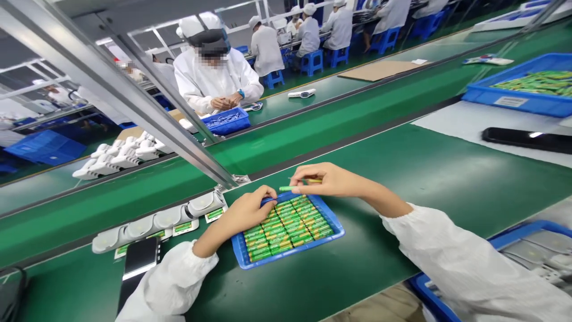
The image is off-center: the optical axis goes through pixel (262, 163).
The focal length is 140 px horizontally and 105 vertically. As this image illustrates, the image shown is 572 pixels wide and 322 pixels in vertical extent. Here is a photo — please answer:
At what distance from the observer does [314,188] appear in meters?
0.249

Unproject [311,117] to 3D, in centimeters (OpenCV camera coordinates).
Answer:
(22.4, -27.7, 64.3)

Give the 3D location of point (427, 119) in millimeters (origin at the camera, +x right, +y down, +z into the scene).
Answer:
(561, -195, 477)

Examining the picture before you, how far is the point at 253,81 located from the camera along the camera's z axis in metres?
0.915

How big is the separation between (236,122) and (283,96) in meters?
0.474

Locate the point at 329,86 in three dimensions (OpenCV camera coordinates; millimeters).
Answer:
(405, -608, 844)

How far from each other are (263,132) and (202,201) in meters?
0.445

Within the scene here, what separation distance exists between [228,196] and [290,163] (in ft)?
0.823

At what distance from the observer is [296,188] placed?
25.9 centimetres

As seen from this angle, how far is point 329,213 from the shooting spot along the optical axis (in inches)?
10.68

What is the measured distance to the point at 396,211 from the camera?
220 mm

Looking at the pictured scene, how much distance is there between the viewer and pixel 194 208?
343mm

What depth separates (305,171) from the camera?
0.268 metres

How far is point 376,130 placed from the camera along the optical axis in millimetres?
504

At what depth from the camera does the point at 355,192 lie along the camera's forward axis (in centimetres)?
23.7

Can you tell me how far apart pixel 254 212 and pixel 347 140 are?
457mm
